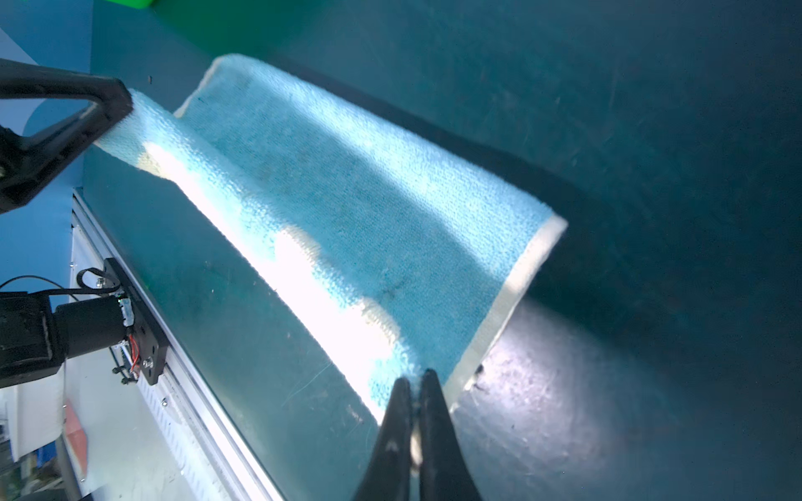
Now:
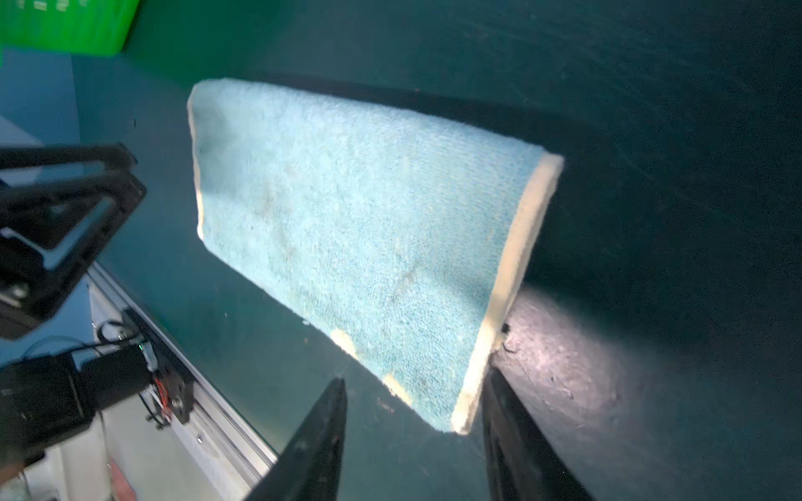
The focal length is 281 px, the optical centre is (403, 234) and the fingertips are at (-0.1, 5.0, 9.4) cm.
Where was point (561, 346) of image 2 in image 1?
[526, 399]
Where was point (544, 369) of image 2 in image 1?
[507, 416]
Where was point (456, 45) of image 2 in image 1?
[483, 104]
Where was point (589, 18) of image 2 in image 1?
[606, 117]
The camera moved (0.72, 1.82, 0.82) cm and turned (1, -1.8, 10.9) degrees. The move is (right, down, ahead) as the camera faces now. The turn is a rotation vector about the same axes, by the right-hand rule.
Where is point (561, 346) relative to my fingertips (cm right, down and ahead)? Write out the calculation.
Same point in image 1: (526, 399)
Lens distortion: small, but non-square pixels can throw off triangulation
Depth: about 12.7 cm
Right of the camera: about 7.1 cm
Down from the camera: about 4.8 cm
Offset = (right, down, depth) - fingertips = (7.1, 4.8, 12.7) - (-0.1, 5.0, 9.4) = (7.2, -0.2, 3.3) cm
Between the fingers? no
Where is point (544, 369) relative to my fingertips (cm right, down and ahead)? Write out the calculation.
Same point in image 1: (507, 416)
Lens distortion: small, but non-square pixels can throw off triangulation
Depth: about 13.2 cm
Right of the camera: about 6.6 cm
Down from the camera: about 5.9 cm
Offset = (right, down, depth) - fingertips = (6.6, 5.9, 13.2) - (-0.1, 5.0, 9.4) = (6.7, 0.9, 3.8) cm
Between the fingers? no
